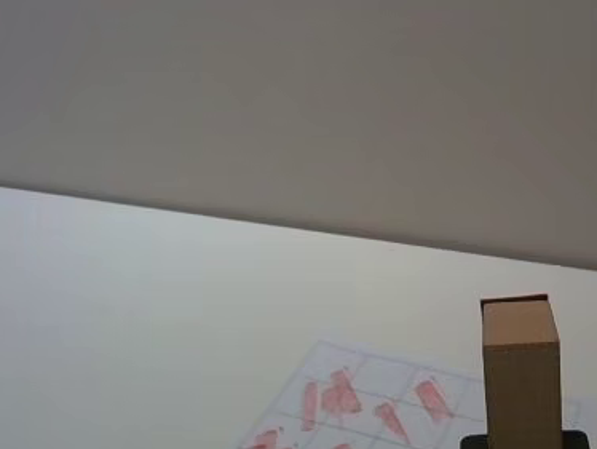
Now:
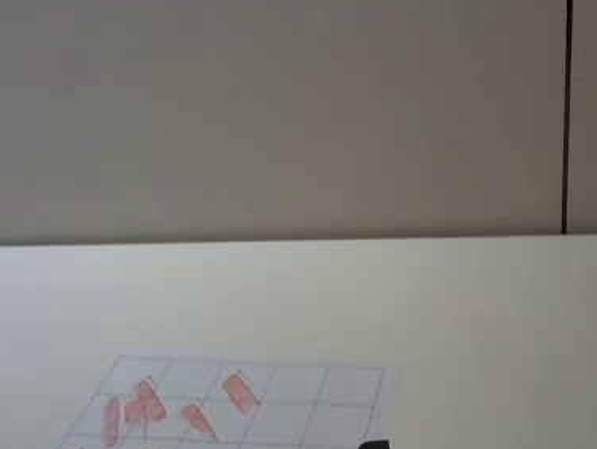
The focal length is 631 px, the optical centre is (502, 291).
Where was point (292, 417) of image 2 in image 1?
hidden
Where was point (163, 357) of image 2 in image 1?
[360, 350]
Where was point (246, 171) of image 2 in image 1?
[459, 180]
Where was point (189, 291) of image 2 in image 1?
[385, 289]
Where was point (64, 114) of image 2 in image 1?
[305, 102]
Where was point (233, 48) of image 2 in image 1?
[484, 60]
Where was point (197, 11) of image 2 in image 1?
[459, 21]
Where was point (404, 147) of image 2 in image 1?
out of view
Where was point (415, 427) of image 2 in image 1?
out of view
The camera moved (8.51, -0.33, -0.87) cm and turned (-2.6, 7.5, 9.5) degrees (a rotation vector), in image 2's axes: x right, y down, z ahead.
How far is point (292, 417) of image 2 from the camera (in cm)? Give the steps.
In image 1: hidden, so can't triangulate
Depth by eye ≈ 39.3 cm
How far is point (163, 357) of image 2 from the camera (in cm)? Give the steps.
In image 1: (360, 350)
Lens distortion: small
With the camera's turn undone = (360, 350) rotated by (2.6, -7.5, -9.5) degrees = (281, 353)
Disparity in x = 281 − 163 = 118 px
Pixels from centre = 281 − 502 = -221 px
Depth = (focal length × move right − pixels from centre × move ahead) / disparity = (631 × 8.51 − (-221) × (-0.87)) / 118 = (5369.81 − 192.27) / 118 = 5177.54 / 118 = 43.9 cm
